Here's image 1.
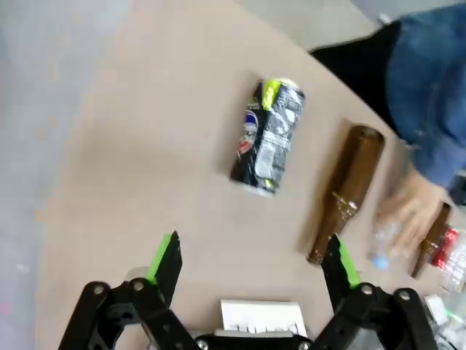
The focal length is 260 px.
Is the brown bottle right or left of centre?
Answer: right
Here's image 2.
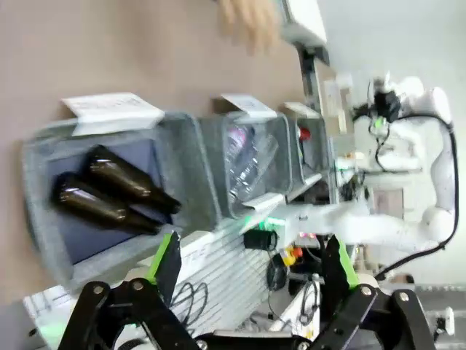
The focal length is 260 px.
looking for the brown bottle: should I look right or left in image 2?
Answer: left
